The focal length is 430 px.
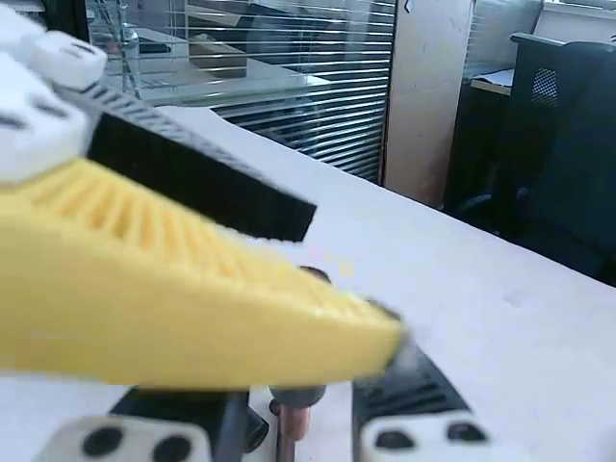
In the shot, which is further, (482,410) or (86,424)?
(482,410)

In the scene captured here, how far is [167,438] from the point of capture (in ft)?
0.239

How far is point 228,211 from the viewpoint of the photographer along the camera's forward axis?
0.361ft

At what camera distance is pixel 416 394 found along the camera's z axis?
8.8 centimetres

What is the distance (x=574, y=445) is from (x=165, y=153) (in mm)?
284

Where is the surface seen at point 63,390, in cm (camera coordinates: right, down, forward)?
(-14.0, 8.8, 24.1)

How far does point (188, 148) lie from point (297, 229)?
0.114ft

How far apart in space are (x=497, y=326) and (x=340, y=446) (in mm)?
176

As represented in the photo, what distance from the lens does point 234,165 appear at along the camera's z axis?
0.355ft

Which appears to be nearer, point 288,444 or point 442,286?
point 288,444

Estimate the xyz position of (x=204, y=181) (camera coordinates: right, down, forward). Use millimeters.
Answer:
(-27, -12, 106)

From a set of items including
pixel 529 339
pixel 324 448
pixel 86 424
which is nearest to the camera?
pixel 86 424

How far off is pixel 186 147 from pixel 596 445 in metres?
0.292

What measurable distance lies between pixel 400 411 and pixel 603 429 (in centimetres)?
26.3

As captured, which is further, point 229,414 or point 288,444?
point 288,444

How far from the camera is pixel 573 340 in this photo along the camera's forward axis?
34.5cm

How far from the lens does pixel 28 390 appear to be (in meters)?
0.237

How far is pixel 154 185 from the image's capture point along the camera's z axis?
0.337ft

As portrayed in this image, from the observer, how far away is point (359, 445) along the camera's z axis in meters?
0.077

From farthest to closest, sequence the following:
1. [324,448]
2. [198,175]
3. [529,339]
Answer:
[529,339], [324,448], [198,175]

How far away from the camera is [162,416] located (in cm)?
8.0

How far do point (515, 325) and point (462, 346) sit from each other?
0.062 meters

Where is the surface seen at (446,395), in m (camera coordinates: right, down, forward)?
(0.026, 0.033, 0.088)
